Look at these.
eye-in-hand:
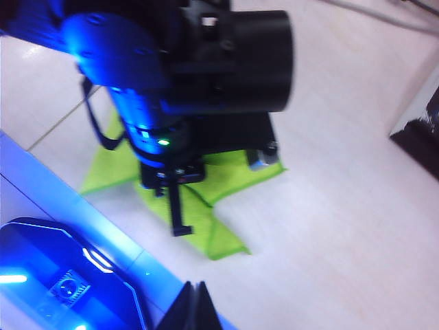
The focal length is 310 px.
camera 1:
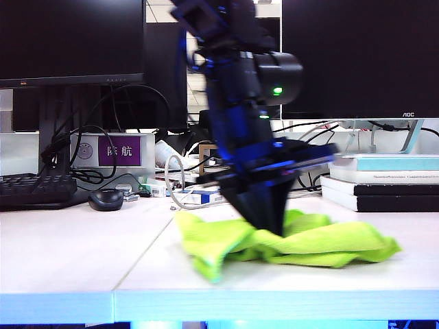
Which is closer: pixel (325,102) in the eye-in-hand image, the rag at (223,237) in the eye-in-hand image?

The rag at (223,237) in the eye-in-hand image

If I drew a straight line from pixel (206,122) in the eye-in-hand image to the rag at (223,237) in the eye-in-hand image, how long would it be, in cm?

15.6 centimeters

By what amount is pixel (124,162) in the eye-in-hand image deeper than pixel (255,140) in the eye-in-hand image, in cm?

8.8 centimeters

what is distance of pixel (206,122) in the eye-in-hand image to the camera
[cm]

25.7 centimeters

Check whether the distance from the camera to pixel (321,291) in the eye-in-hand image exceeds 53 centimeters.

No

